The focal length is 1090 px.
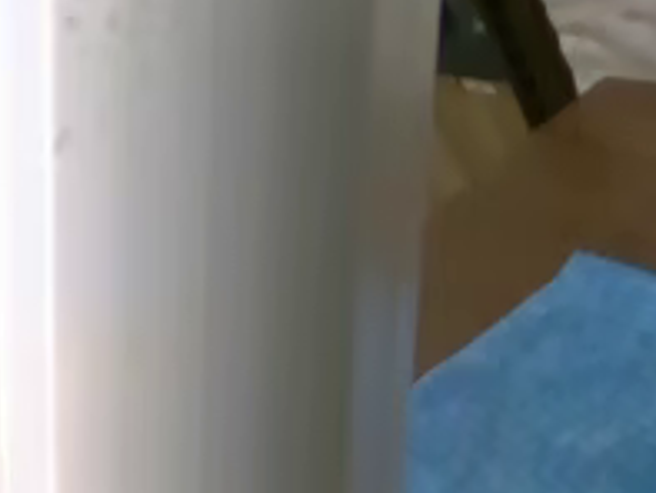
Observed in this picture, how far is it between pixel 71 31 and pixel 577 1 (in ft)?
3.142

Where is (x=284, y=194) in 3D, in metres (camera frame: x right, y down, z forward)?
(-0.003, -0.003, 0.063)

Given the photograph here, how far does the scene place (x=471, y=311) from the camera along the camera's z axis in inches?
31.89

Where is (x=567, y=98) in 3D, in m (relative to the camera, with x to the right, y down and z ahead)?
(0.217, -0.134, 1.071)

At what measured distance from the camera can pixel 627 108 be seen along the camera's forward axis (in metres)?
0.944

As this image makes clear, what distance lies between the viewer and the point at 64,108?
0.062m

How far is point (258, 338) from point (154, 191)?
0.034ft

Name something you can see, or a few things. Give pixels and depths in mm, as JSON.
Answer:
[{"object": "pipette barrel", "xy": [181, 321], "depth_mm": 62}]

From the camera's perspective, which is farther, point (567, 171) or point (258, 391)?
point (567, 171)

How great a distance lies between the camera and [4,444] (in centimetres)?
7.0

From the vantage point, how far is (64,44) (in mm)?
61

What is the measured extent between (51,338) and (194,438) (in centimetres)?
1.1

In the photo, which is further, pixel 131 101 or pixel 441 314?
pixel 441 314

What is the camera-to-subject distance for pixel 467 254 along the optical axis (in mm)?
882

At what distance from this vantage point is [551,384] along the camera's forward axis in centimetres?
68.9

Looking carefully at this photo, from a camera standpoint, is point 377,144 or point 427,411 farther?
point 427,411

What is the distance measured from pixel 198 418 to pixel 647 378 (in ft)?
2.032

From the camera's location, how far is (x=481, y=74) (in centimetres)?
123.0
